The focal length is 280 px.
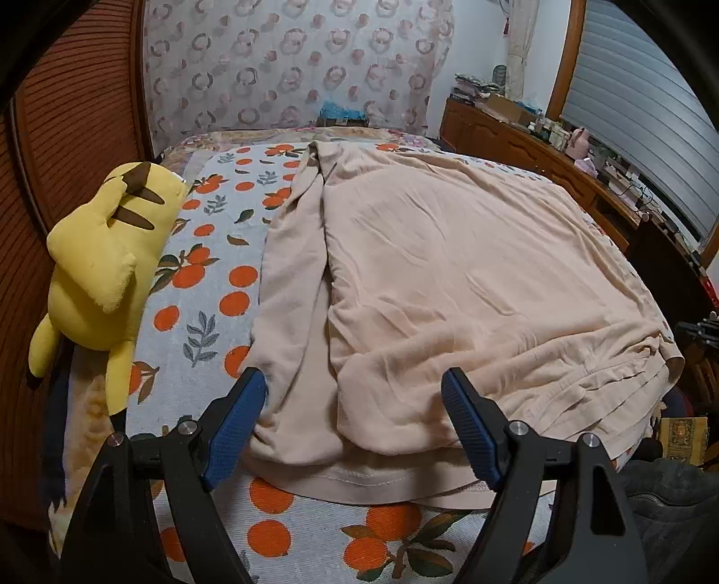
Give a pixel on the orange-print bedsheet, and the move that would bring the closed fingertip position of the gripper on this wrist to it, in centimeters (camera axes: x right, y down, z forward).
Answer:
(215, 314), offset (-8.7, -2.7, 3.2)

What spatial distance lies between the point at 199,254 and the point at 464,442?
0.21 meters

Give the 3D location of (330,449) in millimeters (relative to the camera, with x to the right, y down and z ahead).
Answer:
(-11, 69, 118)

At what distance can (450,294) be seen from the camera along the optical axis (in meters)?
0.18

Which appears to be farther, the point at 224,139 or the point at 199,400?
the point at 224,139

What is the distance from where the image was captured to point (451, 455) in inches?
4.70

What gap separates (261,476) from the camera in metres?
0.11

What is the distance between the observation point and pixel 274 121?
1677mm

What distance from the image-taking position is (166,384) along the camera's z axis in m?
0.13

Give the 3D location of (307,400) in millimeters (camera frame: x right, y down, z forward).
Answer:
(-24, 51, 137)

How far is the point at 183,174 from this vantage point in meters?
0.75

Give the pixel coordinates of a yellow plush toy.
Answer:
(99, 269)

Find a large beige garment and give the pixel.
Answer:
(449, 269)

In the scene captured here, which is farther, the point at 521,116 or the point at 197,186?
the point at 521,116

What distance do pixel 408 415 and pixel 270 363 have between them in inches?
2.91

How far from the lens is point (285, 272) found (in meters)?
0.19

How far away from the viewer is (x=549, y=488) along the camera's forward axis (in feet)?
0.35

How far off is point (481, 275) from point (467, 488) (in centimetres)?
15.7

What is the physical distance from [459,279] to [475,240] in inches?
2.55

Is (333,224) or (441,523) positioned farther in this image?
(333,224)
